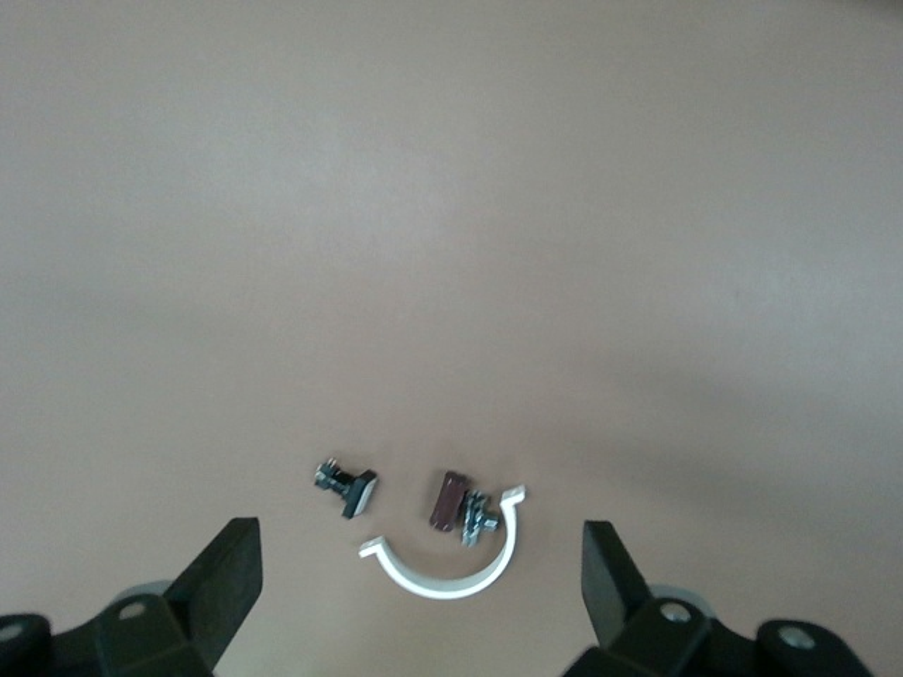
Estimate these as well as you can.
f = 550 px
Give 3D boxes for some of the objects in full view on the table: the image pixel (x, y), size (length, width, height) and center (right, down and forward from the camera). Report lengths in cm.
- metal screw: [477, 519], [6.1, 3.8, 1.9], [3.4, 20.0, 60.6] cm

